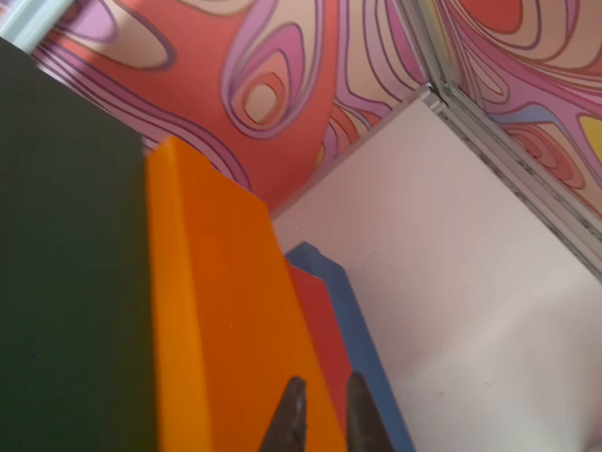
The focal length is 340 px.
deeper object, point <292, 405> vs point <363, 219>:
point <363, 219>
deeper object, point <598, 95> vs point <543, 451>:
point <543, 451>
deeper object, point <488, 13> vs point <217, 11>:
point <217, 11>
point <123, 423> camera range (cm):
16.4
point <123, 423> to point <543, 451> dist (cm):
40.5
